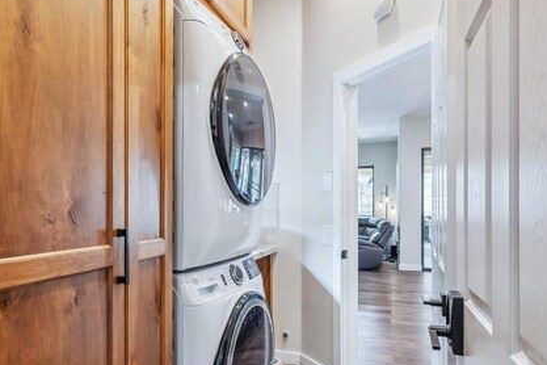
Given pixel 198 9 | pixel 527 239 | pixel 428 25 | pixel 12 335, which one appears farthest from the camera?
pixel 428 25

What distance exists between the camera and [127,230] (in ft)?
3.26

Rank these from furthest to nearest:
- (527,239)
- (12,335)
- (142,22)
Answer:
1. (142,22)
2. (12,335)
3. (527,239)

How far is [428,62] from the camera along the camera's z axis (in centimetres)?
359

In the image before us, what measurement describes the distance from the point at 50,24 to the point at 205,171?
0.63m

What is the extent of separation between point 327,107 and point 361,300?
2.98m

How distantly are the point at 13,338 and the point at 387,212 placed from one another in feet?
30.6

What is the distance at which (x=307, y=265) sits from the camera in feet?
9.01

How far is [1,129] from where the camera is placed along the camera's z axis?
0.68 meters

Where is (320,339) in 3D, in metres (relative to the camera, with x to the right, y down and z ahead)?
(0.32, 1.10, 2.61)

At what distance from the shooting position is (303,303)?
2.76 m

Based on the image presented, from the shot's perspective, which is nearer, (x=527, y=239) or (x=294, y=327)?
(x=527, y=239)

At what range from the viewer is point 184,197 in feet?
4.15

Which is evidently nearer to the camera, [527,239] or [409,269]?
[527,239]

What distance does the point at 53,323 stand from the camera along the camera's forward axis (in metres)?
0.77

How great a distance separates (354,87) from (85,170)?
2.08 meters

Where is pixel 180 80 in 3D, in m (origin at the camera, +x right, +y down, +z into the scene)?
(-0.32, -0.34, 1.30)

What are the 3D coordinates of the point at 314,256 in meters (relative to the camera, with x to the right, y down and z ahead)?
(0.28, 0.53, 2.69)

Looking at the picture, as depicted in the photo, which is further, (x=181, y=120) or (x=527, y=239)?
(x=181, y=120)

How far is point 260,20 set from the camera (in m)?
3.03

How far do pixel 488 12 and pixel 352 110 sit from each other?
5.99 ft

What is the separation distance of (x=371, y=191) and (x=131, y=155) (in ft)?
30.0

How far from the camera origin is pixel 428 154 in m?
7.14
